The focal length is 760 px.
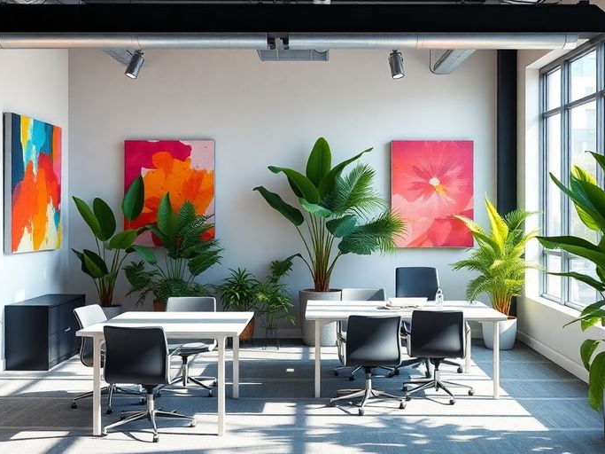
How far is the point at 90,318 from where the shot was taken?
241 inches

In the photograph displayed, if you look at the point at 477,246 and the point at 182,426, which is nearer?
the point at 182,426

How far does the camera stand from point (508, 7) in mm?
5649

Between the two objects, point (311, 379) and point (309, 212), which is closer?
point (311, 379)

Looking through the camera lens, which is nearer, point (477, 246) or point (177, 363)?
point (177, 363)

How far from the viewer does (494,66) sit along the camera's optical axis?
31.5 ft

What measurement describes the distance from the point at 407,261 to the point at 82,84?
469 centimetres

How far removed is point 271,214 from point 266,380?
2.94 metres

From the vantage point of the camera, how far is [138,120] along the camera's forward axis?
9.67 metres

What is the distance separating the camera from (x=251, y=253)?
965 centimetres

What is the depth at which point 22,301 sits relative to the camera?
26.5 ft

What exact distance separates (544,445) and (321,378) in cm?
256

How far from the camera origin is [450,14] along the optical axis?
5.67m

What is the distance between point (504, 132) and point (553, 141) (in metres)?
0.82

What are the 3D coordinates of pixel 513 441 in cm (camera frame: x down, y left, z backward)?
(148, -146, -522)

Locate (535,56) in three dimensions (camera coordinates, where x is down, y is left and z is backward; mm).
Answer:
(-1943, -2654, -8574)

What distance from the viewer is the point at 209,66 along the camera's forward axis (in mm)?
9652

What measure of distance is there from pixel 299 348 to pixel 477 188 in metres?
3.04

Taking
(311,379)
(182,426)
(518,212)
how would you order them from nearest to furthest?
1. (182,426)
2. (311,379)
3. (518,212)

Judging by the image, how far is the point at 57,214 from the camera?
920 centimetres

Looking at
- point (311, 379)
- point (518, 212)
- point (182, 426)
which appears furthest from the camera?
point (518, 212)

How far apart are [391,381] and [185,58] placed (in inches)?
196

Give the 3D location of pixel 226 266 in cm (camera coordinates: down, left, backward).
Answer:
(50, 96, -965)
